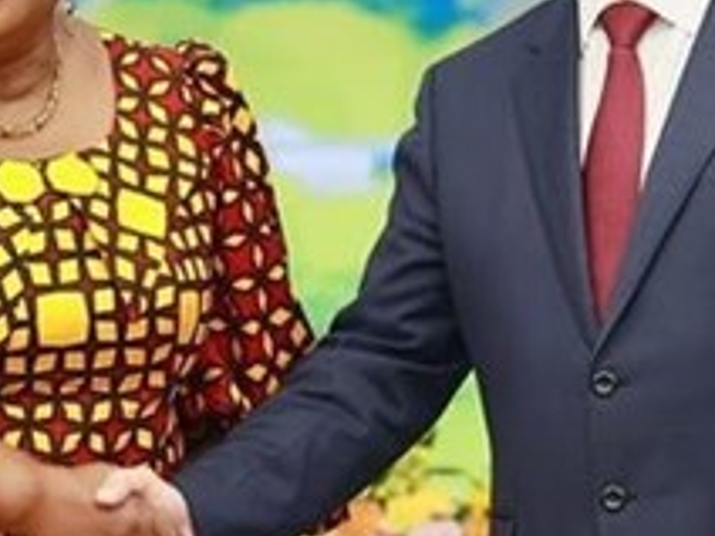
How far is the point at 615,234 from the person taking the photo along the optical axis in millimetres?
3886

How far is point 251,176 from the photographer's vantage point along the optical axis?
13.0 feet

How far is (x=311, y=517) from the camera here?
4001 mm

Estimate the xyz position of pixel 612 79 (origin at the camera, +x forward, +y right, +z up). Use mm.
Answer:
(3934, 233, 173)

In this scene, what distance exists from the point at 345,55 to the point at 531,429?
2322 mm

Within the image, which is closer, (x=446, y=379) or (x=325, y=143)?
(x=446, y=379)

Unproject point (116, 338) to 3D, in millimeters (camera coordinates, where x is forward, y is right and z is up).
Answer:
(3771, -212, -62)

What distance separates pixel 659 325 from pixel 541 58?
0.32 m

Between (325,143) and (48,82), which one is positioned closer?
(48,82)

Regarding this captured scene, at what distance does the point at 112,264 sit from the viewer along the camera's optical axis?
376cm

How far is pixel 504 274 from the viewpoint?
12.9ft

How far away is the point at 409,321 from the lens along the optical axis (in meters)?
4.10

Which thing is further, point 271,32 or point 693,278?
point 271,32

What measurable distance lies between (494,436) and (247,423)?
23 cm

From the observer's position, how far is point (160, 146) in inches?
152

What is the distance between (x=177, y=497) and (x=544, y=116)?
497 millimetres

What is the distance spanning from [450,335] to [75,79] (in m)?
0.48

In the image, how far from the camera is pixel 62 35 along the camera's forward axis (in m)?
3.91

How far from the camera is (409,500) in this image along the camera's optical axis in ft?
17.3

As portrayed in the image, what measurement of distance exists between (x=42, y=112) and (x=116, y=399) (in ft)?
0.87

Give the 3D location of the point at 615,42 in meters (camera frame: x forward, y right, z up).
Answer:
(3.95, 0.24, 0.21)
